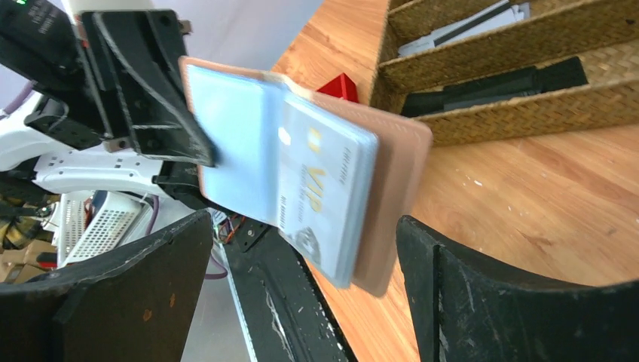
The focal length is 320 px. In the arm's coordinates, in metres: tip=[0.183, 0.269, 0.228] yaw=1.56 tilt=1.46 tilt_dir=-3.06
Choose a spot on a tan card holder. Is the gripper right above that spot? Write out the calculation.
Tan card holder: pixel (405, 136)
Spot straight below the gripper: (330, 231)
Gap right in the image: about 0.054 m
Gap up in the image: about 0.021 m
Image right, in the arm's axes = (cos(yaw), sin(yaw)) = (cos(1.56), sin(1.56)) = (0.011, 1.000)
Image up, in the arm's axes = (-sin(yaw), cos(yaw)) = (-1.000, 0.011)
Move = gap right * image right + gap up * image up = 0.054 * (0.011, 1.000) + 0.021 * (-1.000, 0.011) = (-0.020, 0.054) m
Goal = tip + move = (0.183, 0.269) + (-0.020, 0.054) = (0.163, 0.323) m
Distance to move = sqrt((-0.020)^2 + 0.054^2) = 0.058 m
Lined up (within 0.02 m)? 0.058 >= 0.02, so no
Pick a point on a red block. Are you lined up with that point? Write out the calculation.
Red block: pixel (340, 88)
Spot straight below the gripper: (330, 231)
Gap right in the image: about -0.097 m (measured parallel to the ground, though from here the point appears right of the landing spot)
Gap up in the image: about 0.307 m
Image right, in the arm's axes = (cos(yaw), sin(yaw)) = (cos(1.56), sin(1.56)) = (0.011, 1.000)
Image up, in the arm's axes = (-sin(yaw), cos(yaw)) = (-1.000, 0.011)
Move = gap right * image right + gap up * image up = -0.097 * (0.011, 1.000) + 0.307 * (-1.000, 0.011) = (-0.308, -0.094) m
Goal = tip + move = (0.183, 0.269) + (-0.308, -0.094) = (-0.125, 0.175) m
Distance to move = sqrt((-0.308)^2 + (-0.094)^2) = 0.322 m
Lined up (within 0.02 m)? 0.322 >= 0.02, so no
